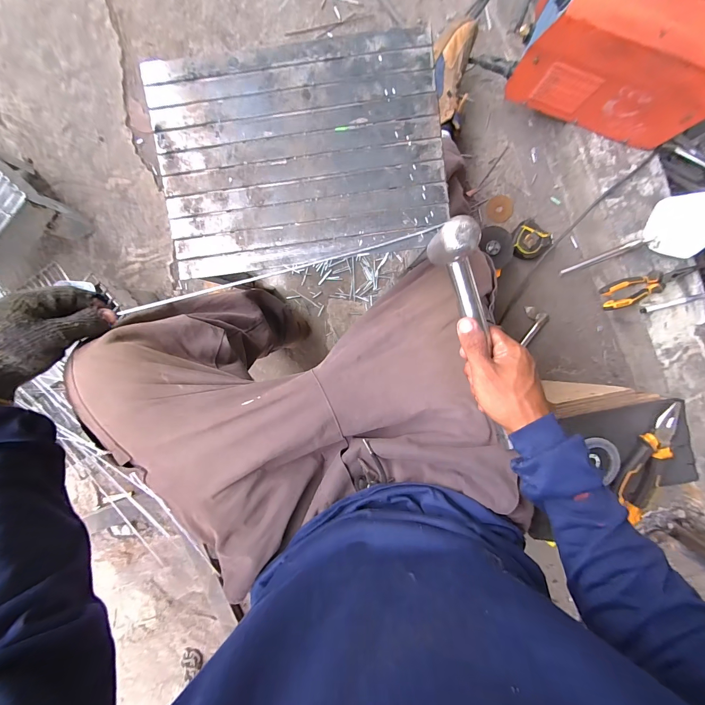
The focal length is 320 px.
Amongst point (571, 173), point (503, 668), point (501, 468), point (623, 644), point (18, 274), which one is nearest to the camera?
point (503, 668)

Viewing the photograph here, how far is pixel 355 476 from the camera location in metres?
0.399

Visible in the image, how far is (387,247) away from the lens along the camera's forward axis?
39.8 cm

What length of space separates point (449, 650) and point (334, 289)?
68.9 centimetres

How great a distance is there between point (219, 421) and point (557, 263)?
820 millimetres

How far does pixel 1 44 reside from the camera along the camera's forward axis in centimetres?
74.4

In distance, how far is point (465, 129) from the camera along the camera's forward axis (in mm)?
754

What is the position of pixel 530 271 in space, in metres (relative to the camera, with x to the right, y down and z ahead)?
(0.433, -0.197, 0.768)

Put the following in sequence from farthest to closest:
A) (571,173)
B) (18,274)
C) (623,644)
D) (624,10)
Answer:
(18,274) → (571,173) → (624,10) → (623,644)

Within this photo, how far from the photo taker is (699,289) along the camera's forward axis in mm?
680

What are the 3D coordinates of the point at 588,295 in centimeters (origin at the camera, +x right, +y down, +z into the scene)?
(58.2, -14.1, 78.0)

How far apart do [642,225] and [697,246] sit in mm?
101

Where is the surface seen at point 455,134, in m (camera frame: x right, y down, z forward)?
(0.217, -0.459, 0.666)

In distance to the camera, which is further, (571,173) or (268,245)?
(571,173)

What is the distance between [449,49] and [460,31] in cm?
3.1

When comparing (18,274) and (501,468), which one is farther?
(18,274)

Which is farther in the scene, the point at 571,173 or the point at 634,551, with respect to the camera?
the point at 571,173

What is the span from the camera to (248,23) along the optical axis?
2.375 ft

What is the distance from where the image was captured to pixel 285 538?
0.371m

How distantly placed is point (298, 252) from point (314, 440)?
0.763ft

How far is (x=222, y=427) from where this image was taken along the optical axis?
0.356 meters

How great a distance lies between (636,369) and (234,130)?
970 millimetres

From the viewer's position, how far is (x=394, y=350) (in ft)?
1.390
